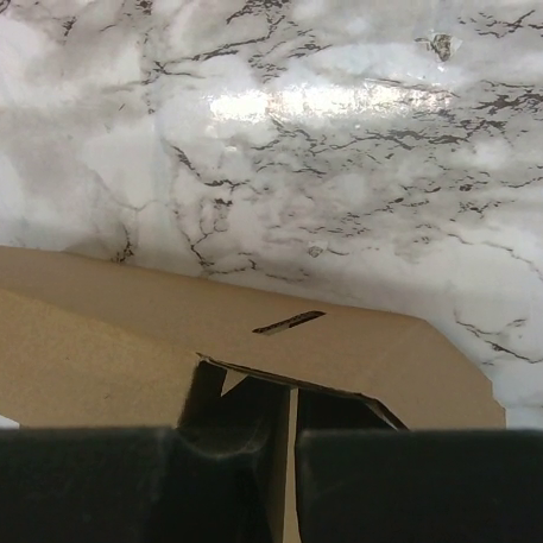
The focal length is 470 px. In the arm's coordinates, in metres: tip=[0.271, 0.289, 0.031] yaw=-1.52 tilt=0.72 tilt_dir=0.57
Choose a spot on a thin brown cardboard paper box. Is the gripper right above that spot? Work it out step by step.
Thin brown cardboard paper box: pixel (52, 339)
Going straight down, the gripper lands at: (317, 332)
Error right in the image ≈ -0.019 m
Error up in the image ≈ 0.026 m
Image right, in the arm's axes = (cos(yaw), sin(yaw)) = (cos(-1.52), sin(-1.52)) = (0.051, -0.999)
Image up, in the arm's axes = (-sin(yaw), cos(yaw)) = (0.999, 0.051)
Move = error right * image right + error up * image up = -0.019 * (0.051, -0.999) + 0.026 * (0.999, 0.051) = (0.025, 0.020) m
New position = tip + move = (0.271, 0.289) + (0.025, 0.020) = (0.296, 0.309) m
Length of the move = sqrt(0.025^2 + 0.020^2) = 0.032 m
Lined up (within 0.02 m)? 0.032 >= 0.02, so no
